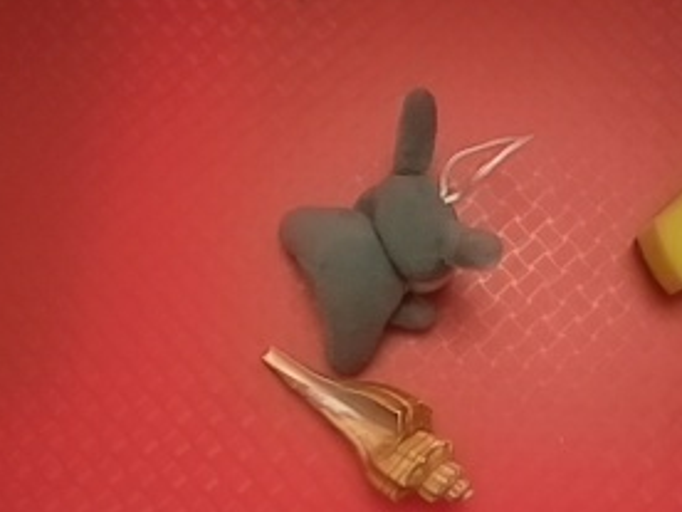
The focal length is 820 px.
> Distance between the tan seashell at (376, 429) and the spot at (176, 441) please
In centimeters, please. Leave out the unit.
7.6
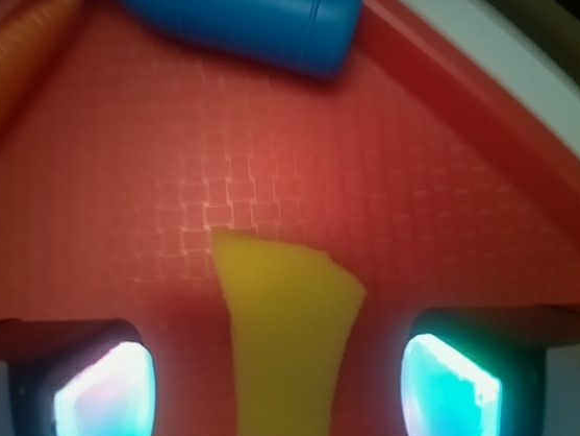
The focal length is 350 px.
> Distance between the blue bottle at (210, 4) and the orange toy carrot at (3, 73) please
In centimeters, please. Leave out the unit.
7.5
